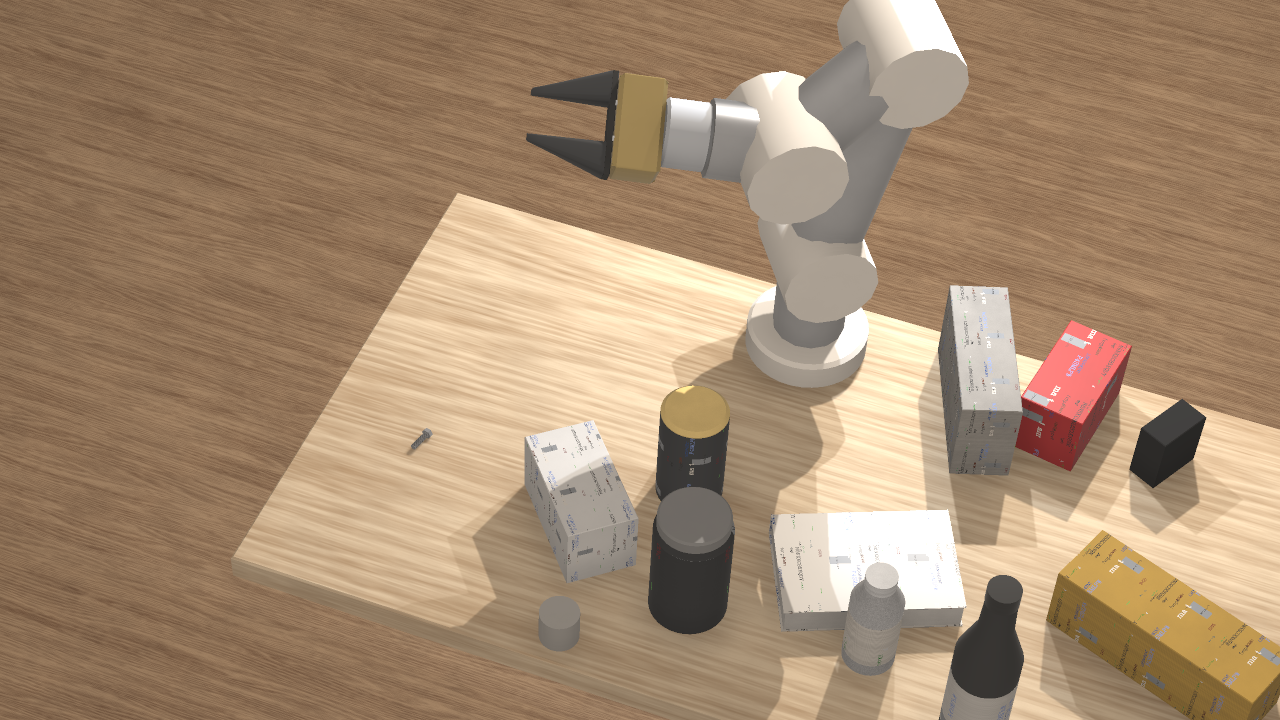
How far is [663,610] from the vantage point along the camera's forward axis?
7.437ft

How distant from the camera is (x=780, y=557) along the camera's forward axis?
91.14 inches

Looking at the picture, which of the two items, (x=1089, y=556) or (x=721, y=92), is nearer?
(x=1089, y=556)

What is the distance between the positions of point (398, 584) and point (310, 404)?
1058 millimetres

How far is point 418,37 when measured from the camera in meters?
3.862

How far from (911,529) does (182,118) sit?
175.0 cm

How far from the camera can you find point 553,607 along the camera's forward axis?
225.9cm

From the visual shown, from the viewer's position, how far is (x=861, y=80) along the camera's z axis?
7.295 ft

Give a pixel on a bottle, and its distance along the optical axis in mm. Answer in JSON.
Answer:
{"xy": [987, 658], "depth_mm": 2083}

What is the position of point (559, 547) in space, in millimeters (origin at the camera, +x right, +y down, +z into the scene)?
(-76, 177, 2314)

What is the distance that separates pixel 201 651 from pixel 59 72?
1.134 metres

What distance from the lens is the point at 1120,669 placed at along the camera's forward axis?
2274mm

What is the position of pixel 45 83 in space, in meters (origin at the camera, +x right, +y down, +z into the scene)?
(-0.910, -0.423, 3.757)

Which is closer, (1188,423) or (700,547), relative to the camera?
(700,547)

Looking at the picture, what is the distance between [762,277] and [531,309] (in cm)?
101.5

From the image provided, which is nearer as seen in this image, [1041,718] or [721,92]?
[1041,718]

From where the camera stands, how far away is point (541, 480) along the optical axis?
232.1 cm

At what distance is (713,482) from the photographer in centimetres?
235.4
